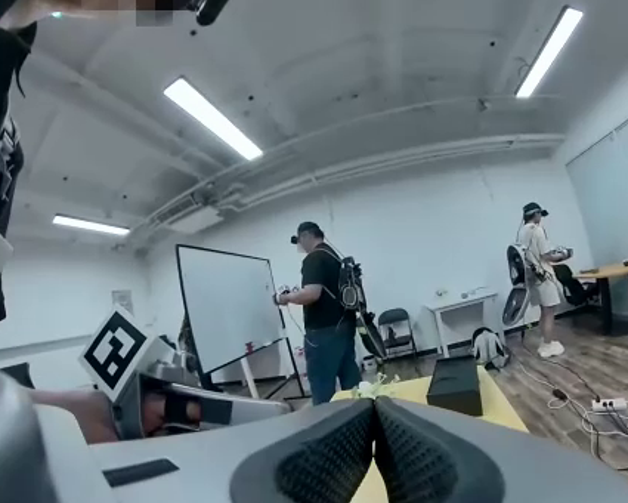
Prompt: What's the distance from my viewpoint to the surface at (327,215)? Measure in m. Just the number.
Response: 3.59

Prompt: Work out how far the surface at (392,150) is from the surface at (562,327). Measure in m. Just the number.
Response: 3.62

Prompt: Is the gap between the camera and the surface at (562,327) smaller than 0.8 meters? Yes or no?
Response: No.

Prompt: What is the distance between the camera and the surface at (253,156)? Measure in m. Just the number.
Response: 2.70

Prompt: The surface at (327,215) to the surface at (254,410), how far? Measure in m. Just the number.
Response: 3.51

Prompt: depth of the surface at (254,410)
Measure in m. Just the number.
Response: 0.16

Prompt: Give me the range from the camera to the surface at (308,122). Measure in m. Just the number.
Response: 3.33

